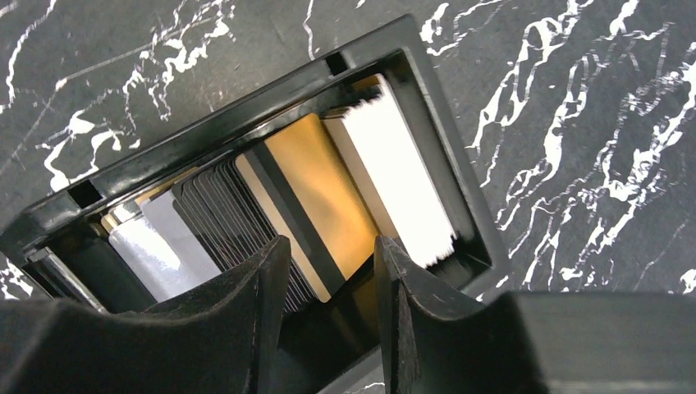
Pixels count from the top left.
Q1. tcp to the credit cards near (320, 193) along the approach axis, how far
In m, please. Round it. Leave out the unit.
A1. 0.04

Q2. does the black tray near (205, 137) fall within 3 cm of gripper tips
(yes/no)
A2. no

